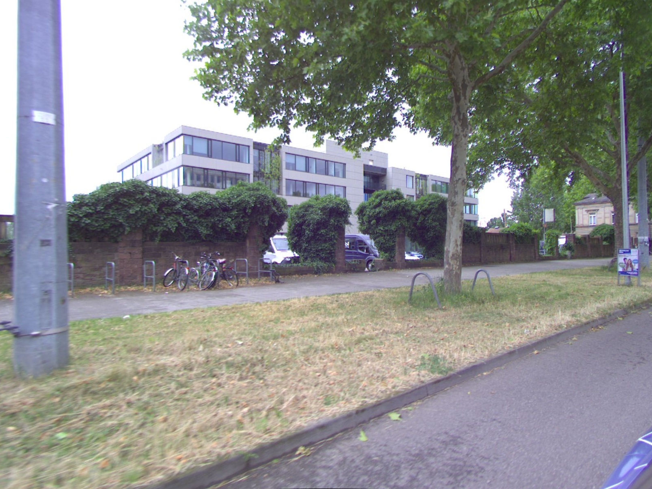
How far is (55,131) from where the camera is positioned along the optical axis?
452 centimetres

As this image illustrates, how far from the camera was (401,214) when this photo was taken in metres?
22.6

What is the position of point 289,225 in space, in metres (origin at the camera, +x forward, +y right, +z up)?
(19.81, -1.80, 0.89)

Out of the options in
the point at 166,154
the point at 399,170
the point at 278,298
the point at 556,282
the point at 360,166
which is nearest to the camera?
the point at 278,298

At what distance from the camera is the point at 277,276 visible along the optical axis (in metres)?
17.1

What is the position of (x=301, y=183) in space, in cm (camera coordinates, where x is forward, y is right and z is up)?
(6482, -400, 936)

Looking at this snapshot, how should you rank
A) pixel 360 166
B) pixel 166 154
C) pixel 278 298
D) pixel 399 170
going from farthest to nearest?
pixel 399 170 → pixel 360 166 → pixel 166 154 → pixel 278 298

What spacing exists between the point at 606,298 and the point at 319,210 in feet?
39.4

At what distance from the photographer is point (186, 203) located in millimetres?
14561

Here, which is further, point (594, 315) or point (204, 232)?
point (204, 232)

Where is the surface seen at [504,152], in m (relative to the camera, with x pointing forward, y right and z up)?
(26.17, 11.59, 5.76)

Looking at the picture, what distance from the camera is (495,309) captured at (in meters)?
8.38

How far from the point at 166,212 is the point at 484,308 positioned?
10.8 meters

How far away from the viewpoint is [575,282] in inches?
562

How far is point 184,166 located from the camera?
49815 mm

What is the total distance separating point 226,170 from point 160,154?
1043 cm

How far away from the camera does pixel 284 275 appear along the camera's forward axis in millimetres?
17354

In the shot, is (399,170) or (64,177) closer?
(64,177)

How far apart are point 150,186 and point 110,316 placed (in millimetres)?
7064

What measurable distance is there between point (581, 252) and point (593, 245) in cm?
353

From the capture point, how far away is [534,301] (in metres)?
9.68

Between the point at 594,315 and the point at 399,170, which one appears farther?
the point at 399,170

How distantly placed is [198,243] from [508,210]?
226ft
